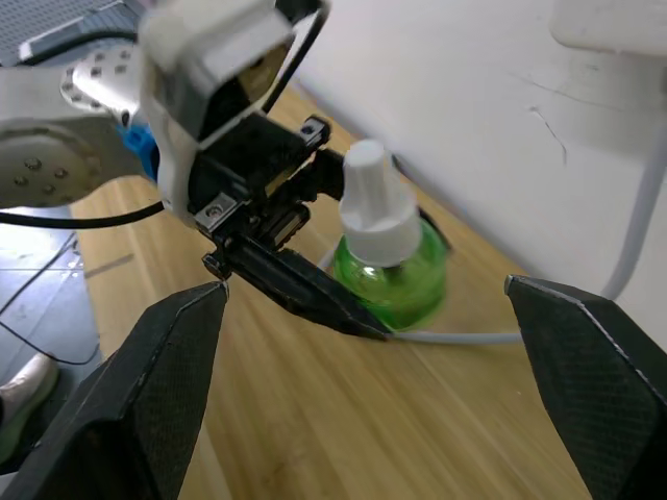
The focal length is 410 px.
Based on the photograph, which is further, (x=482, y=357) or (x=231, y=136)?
(x=482, y=357)

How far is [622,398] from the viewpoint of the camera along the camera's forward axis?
0.211 feet

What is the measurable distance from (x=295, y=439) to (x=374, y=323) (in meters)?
0.142

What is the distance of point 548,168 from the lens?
0.239m

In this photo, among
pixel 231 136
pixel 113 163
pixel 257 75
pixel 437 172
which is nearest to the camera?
pixel 257 75

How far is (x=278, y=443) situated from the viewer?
0.832ft

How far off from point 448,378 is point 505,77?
0.185 meters

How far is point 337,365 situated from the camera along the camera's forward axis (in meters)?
0.276

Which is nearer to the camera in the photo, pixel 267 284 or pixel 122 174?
pixel 267 284

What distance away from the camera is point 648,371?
62mm

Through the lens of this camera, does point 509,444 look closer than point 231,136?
No

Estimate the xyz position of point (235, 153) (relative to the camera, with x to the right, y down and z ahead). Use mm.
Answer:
(-40, -40, 168)

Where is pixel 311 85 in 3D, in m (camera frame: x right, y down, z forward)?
(-0.027, -0.199, 0.493)

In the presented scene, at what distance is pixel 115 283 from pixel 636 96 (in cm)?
39.0

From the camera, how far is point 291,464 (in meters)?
0.245

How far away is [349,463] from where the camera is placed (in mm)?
240

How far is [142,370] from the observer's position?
6.4 centimetres

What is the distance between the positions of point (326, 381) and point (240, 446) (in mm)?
67

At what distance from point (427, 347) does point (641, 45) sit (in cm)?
19.6

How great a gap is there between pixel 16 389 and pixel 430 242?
116.8 centimetres

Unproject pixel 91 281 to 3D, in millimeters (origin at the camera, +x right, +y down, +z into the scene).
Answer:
(-221, 29, 371)

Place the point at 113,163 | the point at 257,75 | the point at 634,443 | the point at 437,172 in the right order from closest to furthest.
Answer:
the point at 634,443, the point at 257,75, the point at 113,163, the point at 437,172

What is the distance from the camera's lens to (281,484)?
0.786 feet
